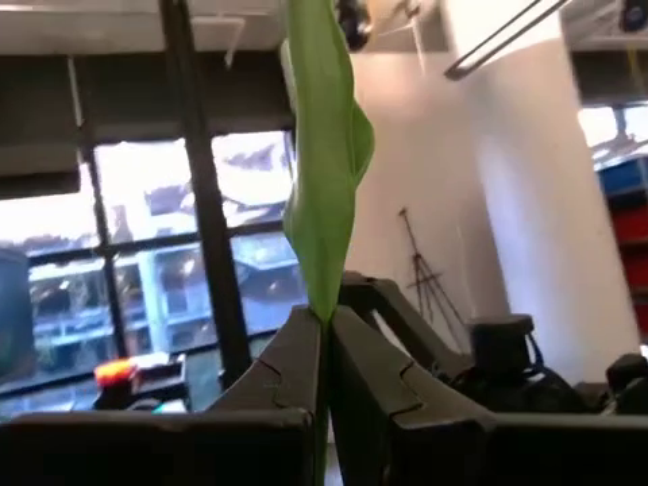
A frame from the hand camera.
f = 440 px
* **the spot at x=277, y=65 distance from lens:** 11.4 ft
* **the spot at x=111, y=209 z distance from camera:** 9.8 ft
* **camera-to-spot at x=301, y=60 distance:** 0.3 ft
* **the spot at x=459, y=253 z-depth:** 11.2 ft
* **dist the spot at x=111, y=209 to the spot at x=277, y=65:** 5.6 ft
